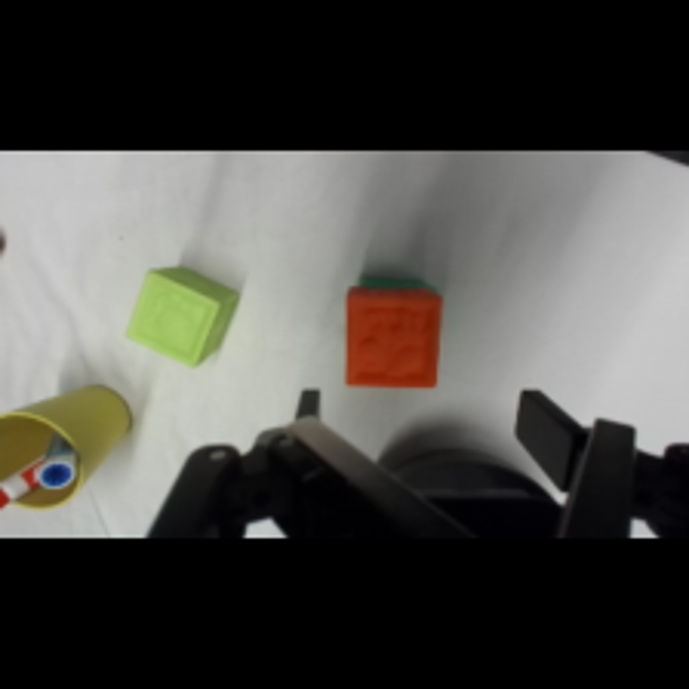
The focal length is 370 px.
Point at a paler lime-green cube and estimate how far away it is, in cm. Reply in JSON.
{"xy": [179, 315], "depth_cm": 26.9}
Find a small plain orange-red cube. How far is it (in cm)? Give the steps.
Location: (392, 336)
Edge pixels: (395, 290), (395, 386)
Size in the image = 386 - 290 = 96 px
Actual size ≈ 5.8 cm
Distance = focal length · actual size / size in the image = 370 · 5.8 / 96 = 22.4 cm
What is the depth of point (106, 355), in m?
0.329
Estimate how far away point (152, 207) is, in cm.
29.6
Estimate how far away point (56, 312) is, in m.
0.320
